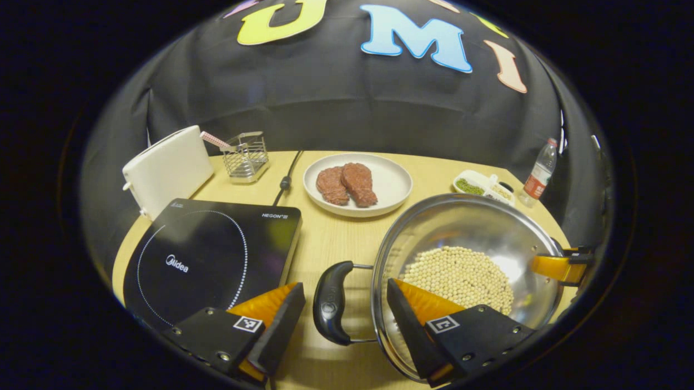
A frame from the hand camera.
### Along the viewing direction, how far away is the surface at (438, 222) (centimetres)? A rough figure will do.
From the lens, the surface at (438, 222) is about 21 centimetres away.

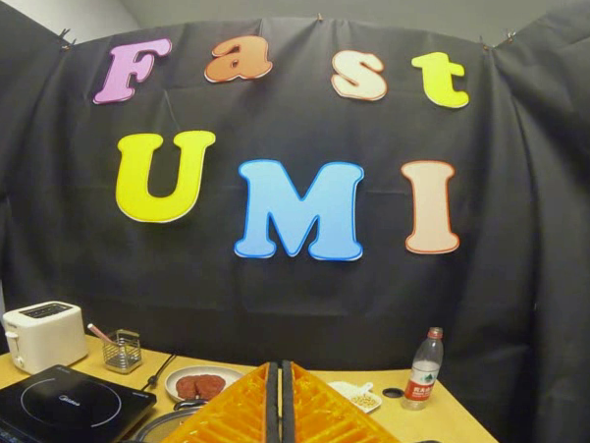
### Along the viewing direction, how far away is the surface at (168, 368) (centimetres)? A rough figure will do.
From the lens, the surface at (168, 368) is about 71 centimetres away.

